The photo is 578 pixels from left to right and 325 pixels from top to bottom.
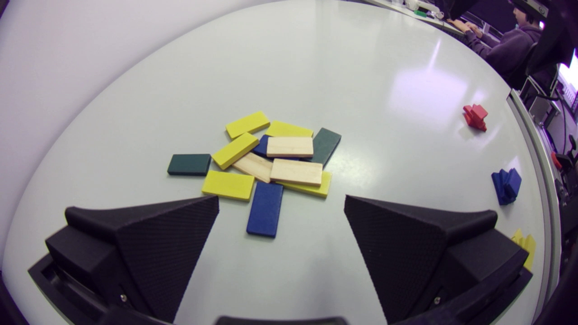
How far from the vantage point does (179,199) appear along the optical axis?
0.159m

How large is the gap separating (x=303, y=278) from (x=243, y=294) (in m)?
0.042

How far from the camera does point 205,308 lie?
0.102 m

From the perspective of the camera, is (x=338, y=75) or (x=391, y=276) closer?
(x=391, y=276)

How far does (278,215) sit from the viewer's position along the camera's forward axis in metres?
0.144

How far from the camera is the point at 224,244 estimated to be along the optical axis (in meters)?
0.134

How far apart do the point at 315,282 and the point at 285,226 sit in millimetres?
47

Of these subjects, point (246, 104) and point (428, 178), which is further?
point (246, 104)

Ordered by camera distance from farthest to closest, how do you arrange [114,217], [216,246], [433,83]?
[433,83], [216,246], [114,217]

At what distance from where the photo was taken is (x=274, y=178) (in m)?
0.158

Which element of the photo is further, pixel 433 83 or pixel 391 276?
pixel 433 83

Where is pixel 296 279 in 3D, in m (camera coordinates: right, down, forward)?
(0.011, 0.088, 0.116)

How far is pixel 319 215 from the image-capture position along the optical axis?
146 millimetres

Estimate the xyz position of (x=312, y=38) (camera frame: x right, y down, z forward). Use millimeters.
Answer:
(64, -218, 364)

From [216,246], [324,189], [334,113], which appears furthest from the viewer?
[334,113]

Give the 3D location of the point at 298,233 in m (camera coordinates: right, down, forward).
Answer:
(0.013, 0.061, 0.138)

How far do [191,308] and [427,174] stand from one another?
0.751 ft

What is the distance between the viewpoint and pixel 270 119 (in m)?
0.214

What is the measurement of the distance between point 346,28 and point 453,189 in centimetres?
42.5

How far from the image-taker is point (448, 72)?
29.1 cm

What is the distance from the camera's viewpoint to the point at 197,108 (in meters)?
0.237

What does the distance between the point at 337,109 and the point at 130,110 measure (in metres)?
0.300

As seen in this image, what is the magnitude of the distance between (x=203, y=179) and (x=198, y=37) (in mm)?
421
